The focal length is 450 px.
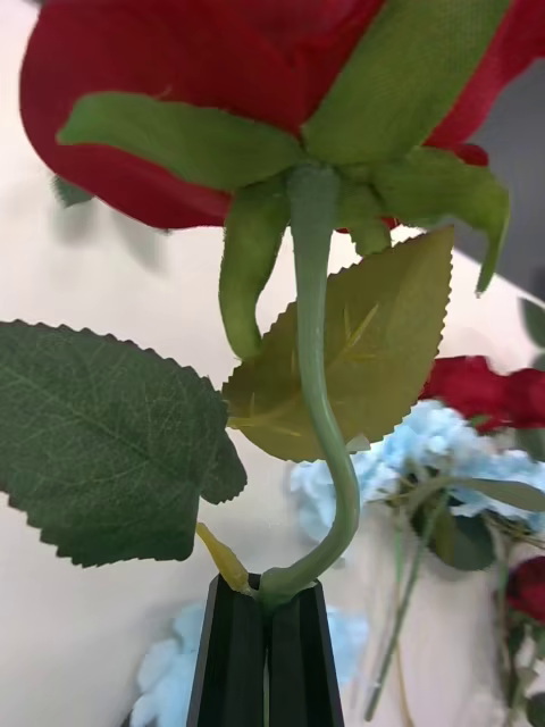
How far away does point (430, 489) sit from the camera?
0.322 meters

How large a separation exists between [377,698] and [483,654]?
0.502 feet

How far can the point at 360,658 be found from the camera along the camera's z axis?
0.360 metres

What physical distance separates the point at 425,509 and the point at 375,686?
5.91 inches

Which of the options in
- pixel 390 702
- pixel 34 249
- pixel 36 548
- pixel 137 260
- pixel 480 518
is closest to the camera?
pixel 36 548

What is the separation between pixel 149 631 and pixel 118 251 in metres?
0.258

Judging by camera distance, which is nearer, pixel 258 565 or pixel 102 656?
pixel 102 656

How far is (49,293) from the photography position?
11.46 inches

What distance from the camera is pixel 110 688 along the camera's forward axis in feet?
0.875

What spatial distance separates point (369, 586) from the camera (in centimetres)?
37.9

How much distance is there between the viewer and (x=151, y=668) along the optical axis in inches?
10.77

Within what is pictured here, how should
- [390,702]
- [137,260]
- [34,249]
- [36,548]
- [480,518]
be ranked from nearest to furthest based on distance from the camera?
[36,548], [34,249], [137,260], [390,702], [480,518]

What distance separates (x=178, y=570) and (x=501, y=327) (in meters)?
0.476

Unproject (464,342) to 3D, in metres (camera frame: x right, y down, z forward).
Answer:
(0.225, -0.025, 0.513)

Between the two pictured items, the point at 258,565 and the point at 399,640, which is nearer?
the point at 258,565

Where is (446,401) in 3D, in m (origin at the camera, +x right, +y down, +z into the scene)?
(0.155, 0.033, 0.390)

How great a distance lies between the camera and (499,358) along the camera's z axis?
54.4cm

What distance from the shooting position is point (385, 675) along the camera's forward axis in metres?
0.357

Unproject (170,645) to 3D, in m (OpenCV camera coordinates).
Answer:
(-0.064, 0.182, 0.284)

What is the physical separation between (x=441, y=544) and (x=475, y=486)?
11.1cm

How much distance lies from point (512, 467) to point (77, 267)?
409 mm

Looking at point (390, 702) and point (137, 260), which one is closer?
point (137, 260)

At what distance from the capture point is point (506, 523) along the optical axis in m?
0.435
